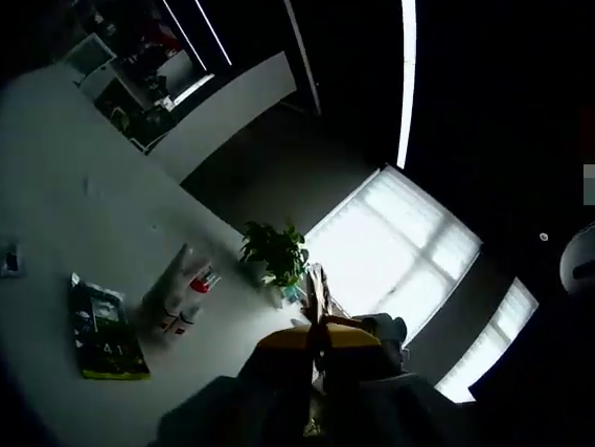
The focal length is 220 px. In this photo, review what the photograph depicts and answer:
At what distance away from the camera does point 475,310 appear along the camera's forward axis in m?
1.780

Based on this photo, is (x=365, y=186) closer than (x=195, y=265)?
No

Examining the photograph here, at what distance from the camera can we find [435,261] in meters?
2.190

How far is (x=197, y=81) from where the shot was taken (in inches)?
162.28

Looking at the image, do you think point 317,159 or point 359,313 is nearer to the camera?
point 359,313

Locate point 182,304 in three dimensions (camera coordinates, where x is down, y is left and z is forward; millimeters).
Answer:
(120, 176, 285)

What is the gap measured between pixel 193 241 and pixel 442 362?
2620mm

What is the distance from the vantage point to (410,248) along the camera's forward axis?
2.353m

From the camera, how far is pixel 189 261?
0.300 metres

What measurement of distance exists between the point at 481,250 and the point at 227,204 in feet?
11.673

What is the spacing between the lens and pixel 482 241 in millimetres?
1995

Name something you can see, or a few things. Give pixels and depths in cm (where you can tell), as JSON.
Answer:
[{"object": "potted plant", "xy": [276, 253], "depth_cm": 106.4}, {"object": "green poster", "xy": [108, 334]}, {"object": "bright window", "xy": [390, 239]}]

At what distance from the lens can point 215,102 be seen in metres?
2.405

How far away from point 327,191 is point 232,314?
2.478 m

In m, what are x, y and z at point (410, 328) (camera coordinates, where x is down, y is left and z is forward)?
(1.160, -1.221, 2.001)

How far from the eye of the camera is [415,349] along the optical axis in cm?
184.6

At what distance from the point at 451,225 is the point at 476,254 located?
510 mm
